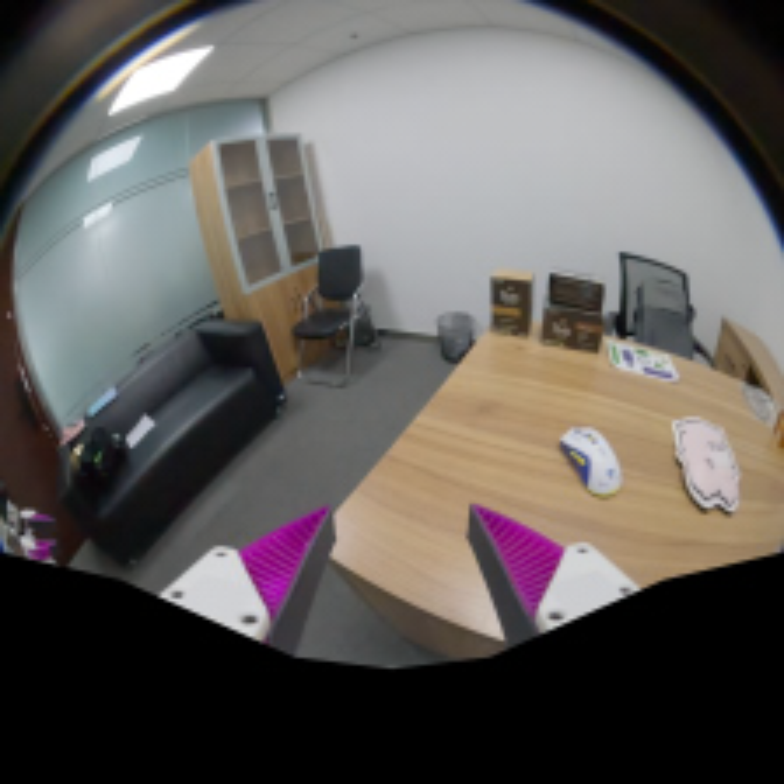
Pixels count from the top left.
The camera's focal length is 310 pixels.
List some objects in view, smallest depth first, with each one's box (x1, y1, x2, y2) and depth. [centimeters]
white computer mouse: [560, 427, 623, 497], 32.8 cm
brown cardboard box: [542, 301, 606, 354], 59.8 cm
brown cardboard box: [490, 270, 532, 336], 64.4 cm
black leather sofa: [60, 318, 287, 564], 147.7 cm
wooden cabinet: [189, 136, 322, 378], 161.5 cm
trash can: [438, 312, 472, 364], 182.3 cm
black office chair: [294, 245, 382, 385], 234.1 cm

